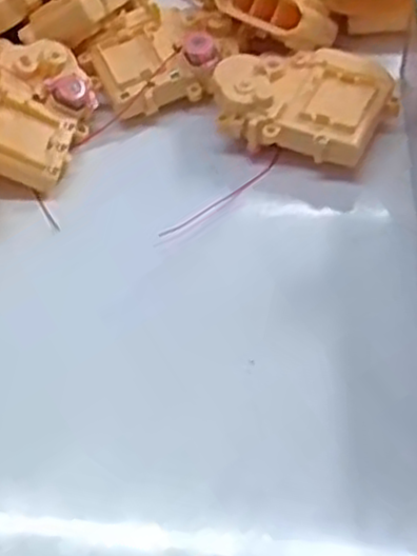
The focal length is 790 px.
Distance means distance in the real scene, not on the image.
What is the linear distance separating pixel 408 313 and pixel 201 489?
5.33 inches

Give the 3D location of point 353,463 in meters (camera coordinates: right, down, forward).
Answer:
(0.066, 0.086, 0.370)

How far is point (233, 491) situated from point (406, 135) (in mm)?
237

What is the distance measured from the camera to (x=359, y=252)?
0.435 metres

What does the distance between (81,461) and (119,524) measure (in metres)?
0.036

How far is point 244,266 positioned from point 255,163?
0.265 feet

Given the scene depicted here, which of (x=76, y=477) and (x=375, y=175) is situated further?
(x=375, y=175)

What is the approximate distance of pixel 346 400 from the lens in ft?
1.257

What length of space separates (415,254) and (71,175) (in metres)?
0.204

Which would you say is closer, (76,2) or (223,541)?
(223,541)

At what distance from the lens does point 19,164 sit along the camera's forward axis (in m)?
0.448

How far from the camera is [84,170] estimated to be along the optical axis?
1.559 feet

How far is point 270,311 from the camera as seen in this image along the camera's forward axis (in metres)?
0.407

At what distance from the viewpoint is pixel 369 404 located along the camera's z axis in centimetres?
38.0

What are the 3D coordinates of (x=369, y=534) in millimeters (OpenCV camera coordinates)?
(70, 113, 354)

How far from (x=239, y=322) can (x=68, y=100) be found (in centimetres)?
17.8

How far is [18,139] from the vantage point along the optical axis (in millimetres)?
450

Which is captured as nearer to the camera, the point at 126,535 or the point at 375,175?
the point at 126,535

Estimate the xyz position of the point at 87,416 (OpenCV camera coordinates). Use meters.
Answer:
(-0.061, 0.070, 0.392)

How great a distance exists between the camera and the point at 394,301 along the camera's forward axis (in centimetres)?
41.2

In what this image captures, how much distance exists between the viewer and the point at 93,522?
367mm
